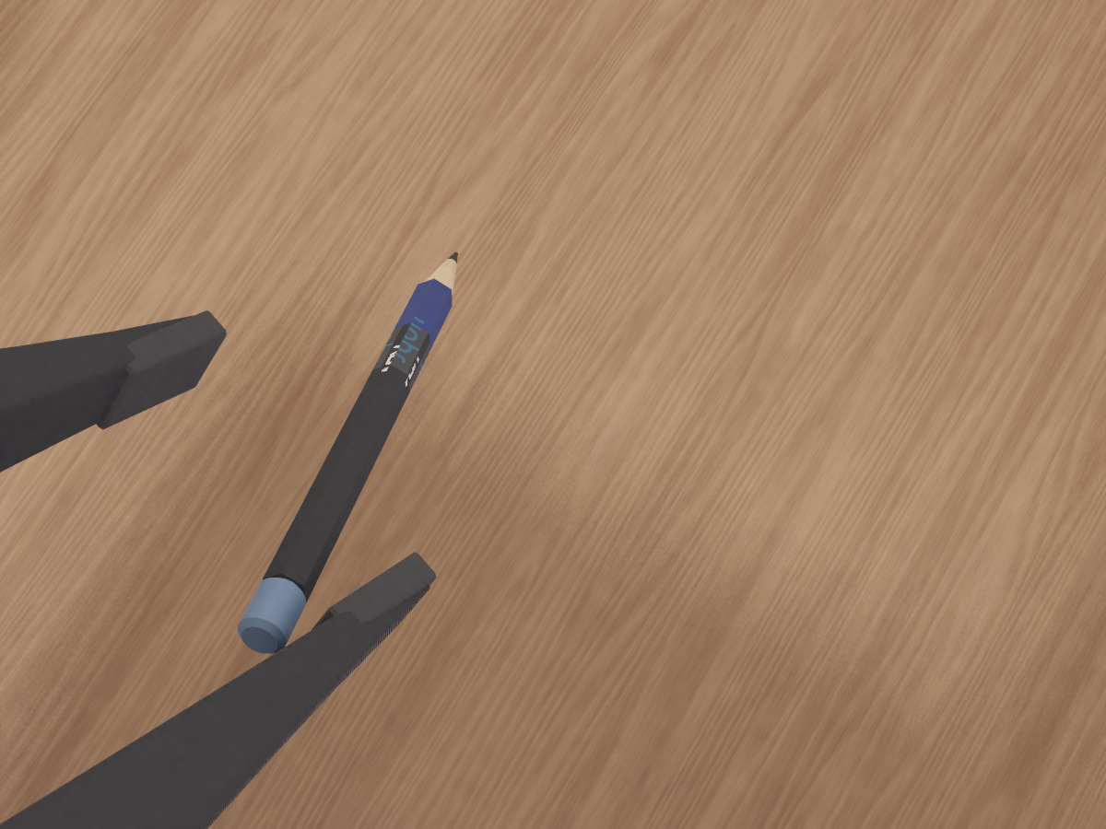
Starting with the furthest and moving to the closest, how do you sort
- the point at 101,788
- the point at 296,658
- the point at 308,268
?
the point at 308,268 → the point at 296,658 → the point at 101,788

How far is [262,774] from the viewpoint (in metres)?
1.328

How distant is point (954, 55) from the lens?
59.66 inches

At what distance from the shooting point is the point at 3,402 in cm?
23.1

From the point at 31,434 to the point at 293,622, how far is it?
49 mm

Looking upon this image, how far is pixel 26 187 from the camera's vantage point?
58.17 inches

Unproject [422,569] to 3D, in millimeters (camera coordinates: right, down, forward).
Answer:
(-21, 25, 256)

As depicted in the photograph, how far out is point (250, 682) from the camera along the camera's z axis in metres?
0.225

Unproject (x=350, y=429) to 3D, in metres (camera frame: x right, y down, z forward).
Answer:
(-0.034, 0.003, 0.274)

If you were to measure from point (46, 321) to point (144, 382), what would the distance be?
1.247 meters

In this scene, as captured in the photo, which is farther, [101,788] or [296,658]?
[296,658]

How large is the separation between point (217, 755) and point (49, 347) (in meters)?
0.070

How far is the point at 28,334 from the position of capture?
4.714 ft

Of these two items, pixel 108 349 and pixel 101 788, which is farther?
pixel 108 349

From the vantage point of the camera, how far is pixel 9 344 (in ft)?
4.706

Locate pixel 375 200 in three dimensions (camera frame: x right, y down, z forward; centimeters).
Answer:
(-16.1, -19.5, 147.4)

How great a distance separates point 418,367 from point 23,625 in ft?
3.820

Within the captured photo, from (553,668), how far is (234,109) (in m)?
0.595

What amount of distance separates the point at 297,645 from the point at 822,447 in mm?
1204

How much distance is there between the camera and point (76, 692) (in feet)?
4.419

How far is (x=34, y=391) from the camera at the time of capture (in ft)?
0.774

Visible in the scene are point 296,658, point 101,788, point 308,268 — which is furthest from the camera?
point 308,268
